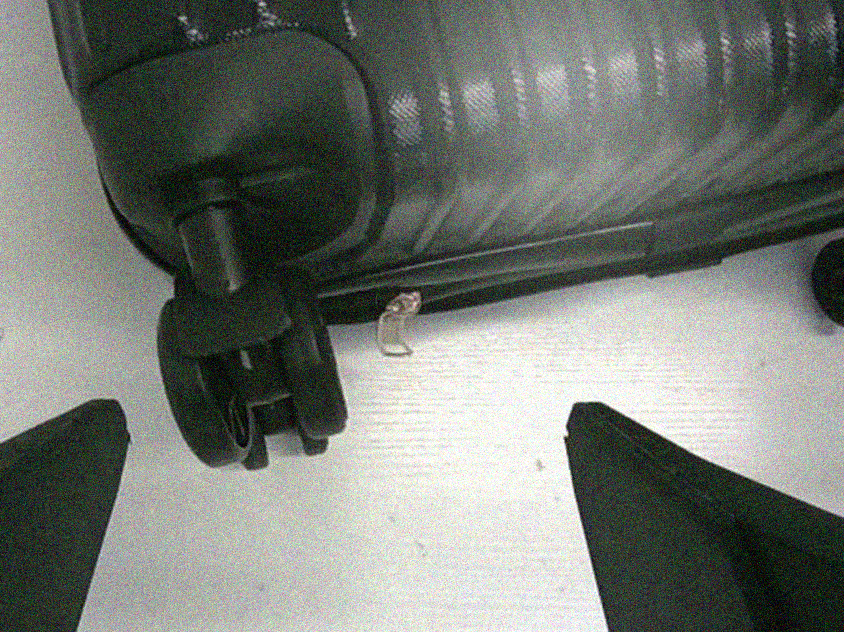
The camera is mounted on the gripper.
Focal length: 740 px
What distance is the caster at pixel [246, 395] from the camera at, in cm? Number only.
22.2

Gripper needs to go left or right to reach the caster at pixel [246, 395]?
left

